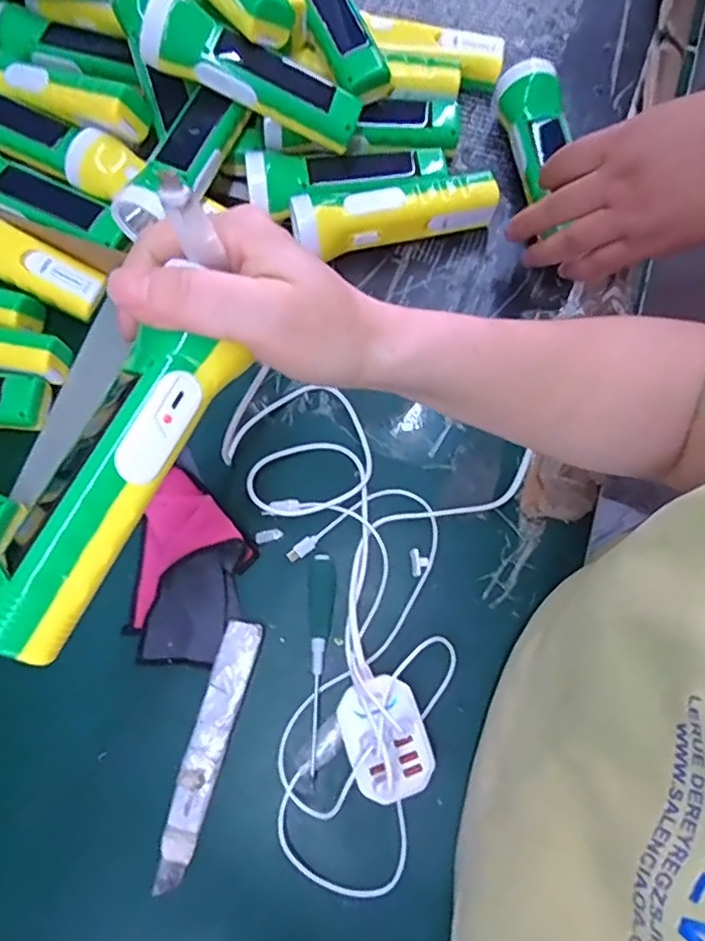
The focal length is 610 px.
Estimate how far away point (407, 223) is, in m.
0.47
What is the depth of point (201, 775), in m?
0.41
